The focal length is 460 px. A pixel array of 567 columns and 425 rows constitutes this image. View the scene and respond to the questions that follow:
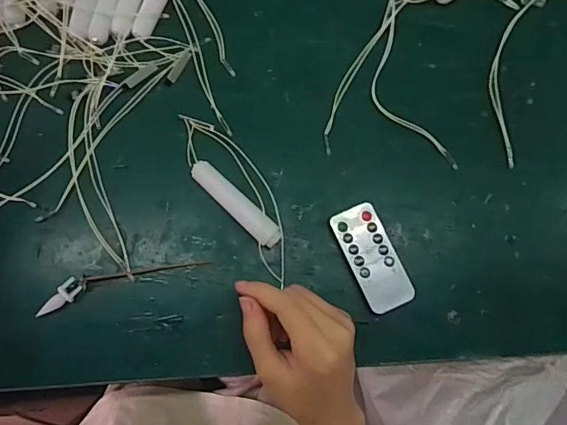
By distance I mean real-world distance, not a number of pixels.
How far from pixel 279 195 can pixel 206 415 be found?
370 mm

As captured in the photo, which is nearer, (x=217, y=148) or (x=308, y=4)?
(x=217, y=148)

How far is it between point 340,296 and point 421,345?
72 millimetres

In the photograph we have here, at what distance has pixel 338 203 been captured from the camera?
385 mm

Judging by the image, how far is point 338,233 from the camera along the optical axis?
37.8 cm

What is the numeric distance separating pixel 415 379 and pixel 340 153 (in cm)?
26.6

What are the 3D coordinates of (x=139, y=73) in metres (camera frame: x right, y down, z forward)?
(-0.125, -0.121, 0.384)

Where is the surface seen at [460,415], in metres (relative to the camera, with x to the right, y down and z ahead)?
(0.151, 0.174, 0.418)

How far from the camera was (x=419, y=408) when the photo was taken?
1.495ft

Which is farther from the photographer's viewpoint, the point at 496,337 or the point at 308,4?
the point at 308,4

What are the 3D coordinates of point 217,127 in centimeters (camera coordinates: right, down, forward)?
(-5.6, -7.3, 38.5)

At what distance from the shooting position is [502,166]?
410 millimetres

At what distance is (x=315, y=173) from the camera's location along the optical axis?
389 millimetres

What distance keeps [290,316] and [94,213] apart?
18.2 cm

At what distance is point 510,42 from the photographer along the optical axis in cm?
43.0

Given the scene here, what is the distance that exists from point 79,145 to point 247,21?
0.186 m

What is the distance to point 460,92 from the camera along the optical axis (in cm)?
41.8

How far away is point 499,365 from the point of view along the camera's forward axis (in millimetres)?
441

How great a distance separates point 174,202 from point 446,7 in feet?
1.001

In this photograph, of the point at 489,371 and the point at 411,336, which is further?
the point at 489,371

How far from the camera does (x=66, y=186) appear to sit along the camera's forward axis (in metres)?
0.364
